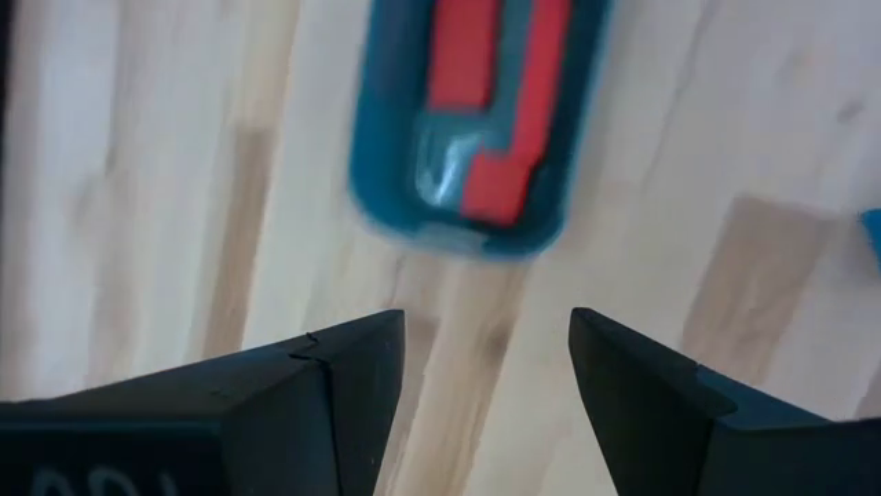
| the small teal tray at (412, 207) separation from fingertips | 14.7cm |
